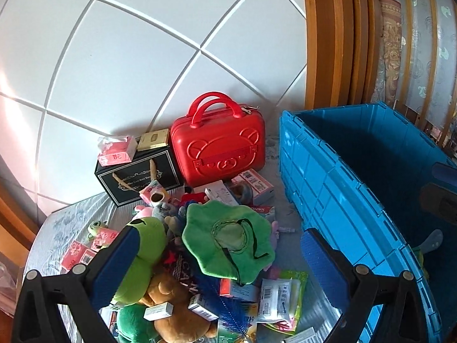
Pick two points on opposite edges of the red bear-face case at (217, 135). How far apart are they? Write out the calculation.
Real span ≈ 28.7 cm
Endpoints: (172, 149), (264, 121)
Span in the image = √((264 - 172)² + (149 - 121)²) = 96 px
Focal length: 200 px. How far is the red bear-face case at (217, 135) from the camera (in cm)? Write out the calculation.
Depth = focal length × real span / span in the image = 200 × 28.7 / 96 = 59.8 cm
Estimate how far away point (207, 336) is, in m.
0.319
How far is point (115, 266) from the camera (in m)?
0.077
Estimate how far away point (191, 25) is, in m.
0.483
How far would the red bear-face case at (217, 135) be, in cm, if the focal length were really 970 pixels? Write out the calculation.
Depth = focal length × real span / span in the image = 970 × 28.7 / 96 = 290.0 cm
